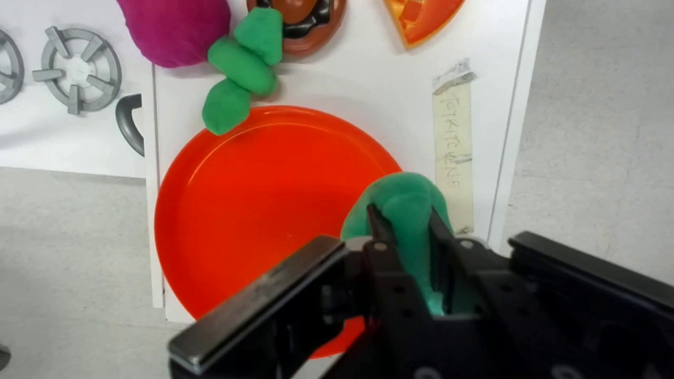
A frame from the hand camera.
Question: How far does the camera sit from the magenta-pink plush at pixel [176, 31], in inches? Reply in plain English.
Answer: From where the picture was taken, the magenta-pink plush at pixel [176, 31] is about 8.6 inches away.

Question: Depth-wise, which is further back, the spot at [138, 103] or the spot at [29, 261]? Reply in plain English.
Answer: Between the spot at [138, 103] and the spot at [29, 261], the more distant from the lens is the spot at [29, 261].

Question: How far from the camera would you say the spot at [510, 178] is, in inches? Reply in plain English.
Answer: In camera coordinates, the spot at [510, 178] has a depth of 10.3 inches.

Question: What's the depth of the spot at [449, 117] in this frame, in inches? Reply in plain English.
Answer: The spot at [449, 117] appears at a camera distance of 10.2 inches.

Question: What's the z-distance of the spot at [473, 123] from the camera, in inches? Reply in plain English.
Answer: The estimated depth of the spot at [473, 123] from the camera is 10.1 inches.

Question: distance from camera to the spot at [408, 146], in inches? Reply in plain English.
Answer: Relative to the camera, the spot at [408, 146] sits at a depth of 10.4 inches.

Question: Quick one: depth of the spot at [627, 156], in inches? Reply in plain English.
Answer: From the viewpoint of this photo, the spot at [627, 156] is 41.6 inches away.

